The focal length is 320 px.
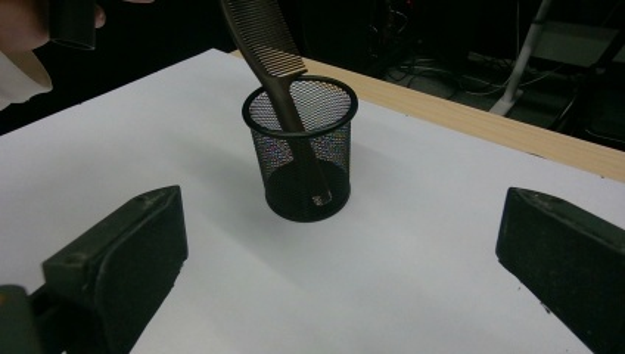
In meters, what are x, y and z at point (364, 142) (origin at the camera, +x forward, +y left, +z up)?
(0.367, -0.061, 0.039)

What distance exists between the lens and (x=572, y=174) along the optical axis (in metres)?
0.31

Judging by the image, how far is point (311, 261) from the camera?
25.7 centimetres

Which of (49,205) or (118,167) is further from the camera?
(118,167)

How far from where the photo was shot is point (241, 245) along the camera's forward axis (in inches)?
10.76

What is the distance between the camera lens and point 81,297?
51 mm

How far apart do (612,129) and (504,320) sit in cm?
78.5

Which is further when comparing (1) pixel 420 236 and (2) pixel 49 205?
(2) pixel 49 205

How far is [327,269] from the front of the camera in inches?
9.92

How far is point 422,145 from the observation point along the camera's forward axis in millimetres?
356

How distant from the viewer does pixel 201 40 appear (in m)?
0.99

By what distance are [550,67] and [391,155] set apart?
1744 millimetres

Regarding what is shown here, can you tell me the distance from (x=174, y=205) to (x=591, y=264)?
0.09 metres

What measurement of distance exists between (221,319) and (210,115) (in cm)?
28.2

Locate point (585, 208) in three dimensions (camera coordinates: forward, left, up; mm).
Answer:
(278, -240, -28)

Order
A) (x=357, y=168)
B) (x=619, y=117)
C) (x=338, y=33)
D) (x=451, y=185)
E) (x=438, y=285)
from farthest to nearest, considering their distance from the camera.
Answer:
1. (x=338, y=33)
2. (x=619, y=117)
3. (x=357, y=168)
4. (x=451, y=185)
5. (x=438, y=285)

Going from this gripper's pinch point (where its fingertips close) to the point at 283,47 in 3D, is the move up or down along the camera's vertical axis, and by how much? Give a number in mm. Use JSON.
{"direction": "up", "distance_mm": 117}

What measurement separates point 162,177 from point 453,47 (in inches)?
64.79

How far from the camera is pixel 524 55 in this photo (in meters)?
1.35

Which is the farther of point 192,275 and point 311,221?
point 311,221

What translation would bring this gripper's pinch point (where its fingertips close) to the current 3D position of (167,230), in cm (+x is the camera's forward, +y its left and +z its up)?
(-3.9, 4.2, -0.6)

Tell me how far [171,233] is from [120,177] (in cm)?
32.3

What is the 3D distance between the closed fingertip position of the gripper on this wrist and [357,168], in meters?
0.23

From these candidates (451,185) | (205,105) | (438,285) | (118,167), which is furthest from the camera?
(205,105)

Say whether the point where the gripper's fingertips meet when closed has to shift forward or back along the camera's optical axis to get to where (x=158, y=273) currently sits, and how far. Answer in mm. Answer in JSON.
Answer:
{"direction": "back", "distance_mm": 42}

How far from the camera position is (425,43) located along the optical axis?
184.7cm

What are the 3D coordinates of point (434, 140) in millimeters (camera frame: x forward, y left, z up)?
(360, -138, 40)
